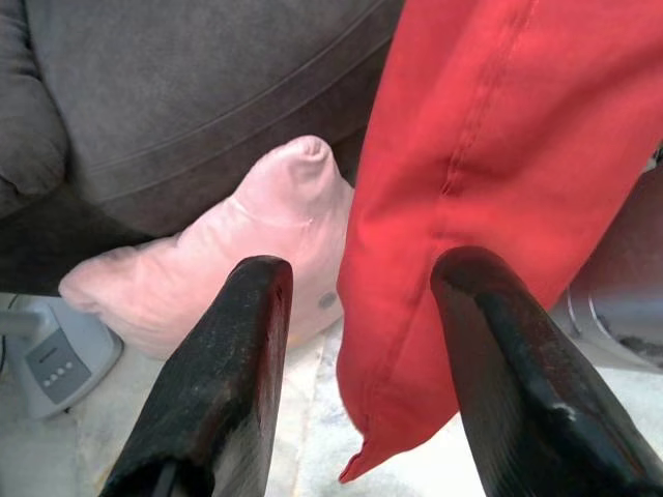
**Question:** what is distance of the cloth near 488,207 to the camera
Roughly is fine.
**Answer:** roughly 10 cm

**Question:** Please give distance of the cloth near 488,207 from pixel 343,69. Roughly is fine.
**Answer:** roughly 41 cm

**Question:** I'm checking: pixel 343,69 further than 29 cm from the camera?
**Answer:** yes

**Question:** Estimate the real-world distance between pixel 512,99 and pixel 620,139. Roughly is fine.
**Answer:** roughly 3 cm

